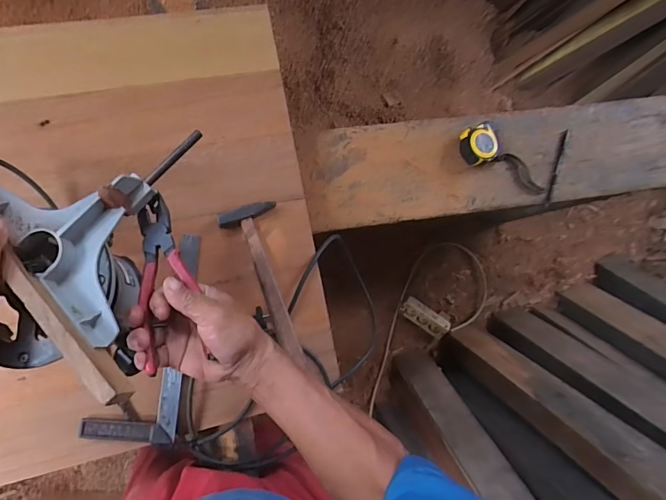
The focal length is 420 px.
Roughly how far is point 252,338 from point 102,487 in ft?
3.692

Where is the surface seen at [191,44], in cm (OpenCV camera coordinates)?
(-21.5, -31.1, 62.4)

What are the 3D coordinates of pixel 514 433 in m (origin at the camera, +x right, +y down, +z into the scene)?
(0.447, 0.457, 1.091)

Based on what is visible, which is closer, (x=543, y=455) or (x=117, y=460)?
(x=543, y=455)

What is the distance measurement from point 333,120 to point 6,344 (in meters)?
0.793

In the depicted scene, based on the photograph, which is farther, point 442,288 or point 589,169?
point 442,288

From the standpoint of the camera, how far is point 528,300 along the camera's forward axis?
147.0cm

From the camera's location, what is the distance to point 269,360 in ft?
1.419

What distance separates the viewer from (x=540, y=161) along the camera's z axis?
81.8cm

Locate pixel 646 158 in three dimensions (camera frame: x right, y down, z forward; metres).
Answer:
(0.575, -0.169, 0.829)

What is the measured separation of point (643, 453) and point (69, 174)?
46.47 inches

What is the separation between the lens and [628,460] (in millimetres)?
898

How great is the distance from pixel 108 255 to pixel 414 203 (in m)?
0.518

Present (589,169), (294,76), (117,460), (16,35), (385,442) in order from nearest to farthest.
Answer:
1. (385,442)
2. (16,35)
3. (589,169)
4. (294,76)
5. (117,460)

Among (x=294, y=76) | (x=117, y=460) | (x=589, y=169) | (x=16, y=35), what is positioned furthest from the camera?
(x=117, y=460)

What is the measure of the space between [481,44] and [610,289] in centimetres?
90.8

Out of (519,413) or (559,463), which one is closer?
(559,463)

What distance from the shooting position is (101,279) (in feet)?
1.286

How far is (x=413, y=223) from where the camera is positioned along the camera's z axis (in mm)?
1383

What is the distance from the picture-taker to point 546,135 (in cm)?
81.4

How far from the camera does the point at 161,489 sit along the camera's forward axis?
24.21 inches

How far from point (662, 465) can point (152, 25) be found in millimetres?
1206

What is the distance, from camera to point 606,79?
1.231m
